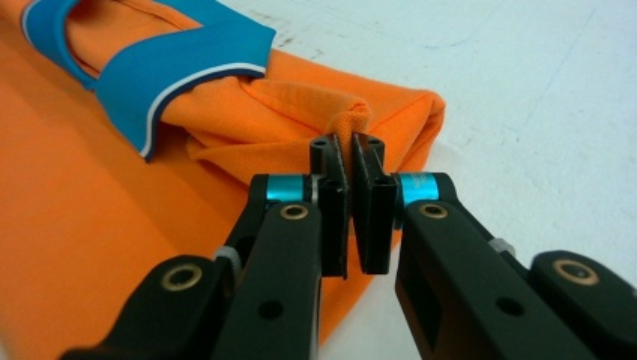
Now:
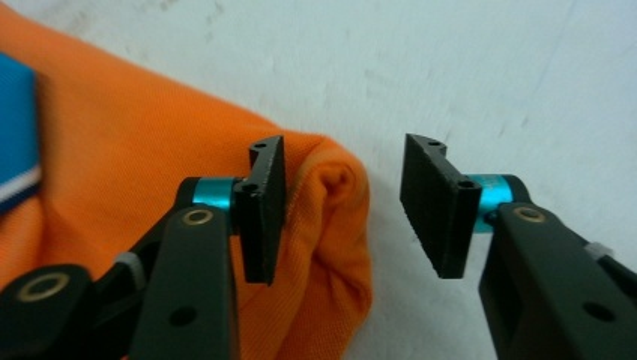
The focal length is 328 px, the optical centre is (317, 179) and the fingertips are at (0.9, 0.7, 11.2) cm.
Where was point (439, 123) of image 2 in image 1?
[463, 133]
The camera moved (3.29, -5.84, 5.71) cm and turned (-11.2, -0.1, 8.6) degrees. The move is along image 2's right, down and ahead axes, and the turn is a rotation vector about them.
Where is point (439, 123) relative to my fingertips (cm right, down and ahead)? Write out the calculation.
In image 1: (463, 133)
Lens distortion: small
Corrected for the turn = (463, 133) rotated by (11.2, 0.1, -8.6) degrees = (458, 42)
Parallax in y = 42 - 123 = -81 px
Pixels from centre = 42 - 179 = -137 px
Depth = (focal length · move down - pixels from centre · move ahead) / parallax = (328 · (-5.84) - (-137) · 5.71) / (-81) = (-1915.52 - (-782.27)) / (-81) = -1133.25 / (-81) = 14.0 cm
Right of the camera = (x - centre x) · depth / focal length = (439 - 317) · 14.0 / 328 = 5.2 cm
Down from the camera = (y - centre y) · depth / focal length = (123 - 179) · 14.0 / 328 = -2.4 cm
Offset = (right, down, depth) - fingertips = (5.2, -2.4, 14.0) - (0.9, 0.7, 11.2) = (4.3, -3.1, 2.8) cm
Between the fingers? no
